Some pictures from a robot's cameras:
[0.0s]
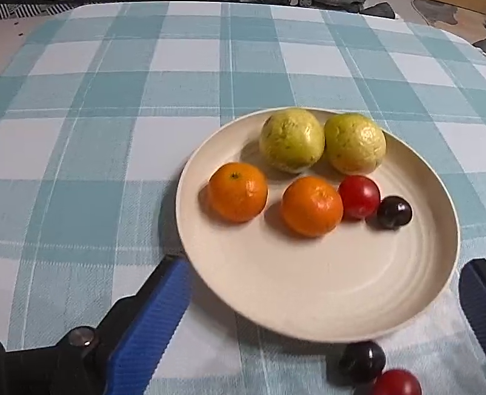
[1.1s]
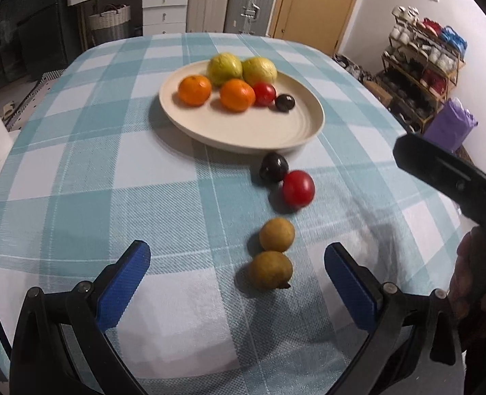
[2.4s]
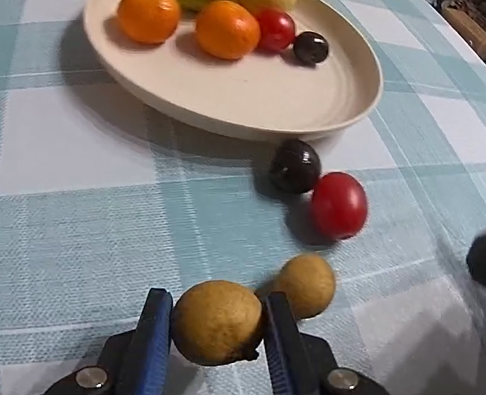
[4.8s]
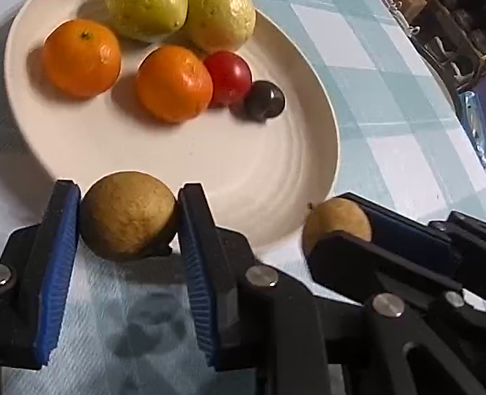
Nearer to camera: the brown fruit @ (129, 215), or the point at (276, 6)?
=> brown fruit @ (129, 215)
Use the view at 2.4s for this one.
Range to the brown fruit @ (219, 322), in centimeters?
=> 10.8
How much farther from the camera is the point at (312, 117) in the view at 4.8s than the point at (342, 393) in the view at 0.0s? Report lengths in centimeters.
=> 8.4
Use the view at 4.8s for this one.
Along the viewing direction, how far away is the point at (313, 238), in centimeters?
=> 14.3
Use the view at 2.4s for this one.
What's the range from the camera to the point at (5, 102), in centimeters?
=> 18.6
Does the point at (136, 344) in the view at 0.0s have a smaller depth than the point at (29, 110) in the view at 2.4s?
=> yes
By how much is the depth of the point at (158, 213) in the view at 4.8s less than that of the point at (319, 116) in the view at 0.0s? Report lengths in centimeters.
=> 19.2
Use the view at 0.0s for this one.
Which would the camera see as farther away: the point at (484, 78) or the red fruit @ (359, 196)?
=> point at (484, 78)
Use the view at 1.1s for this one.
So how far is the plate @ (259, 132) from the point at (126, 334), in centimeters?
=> 22.4
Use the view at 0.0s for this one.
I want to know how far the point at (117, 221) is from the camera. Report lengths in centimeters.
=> 25.8
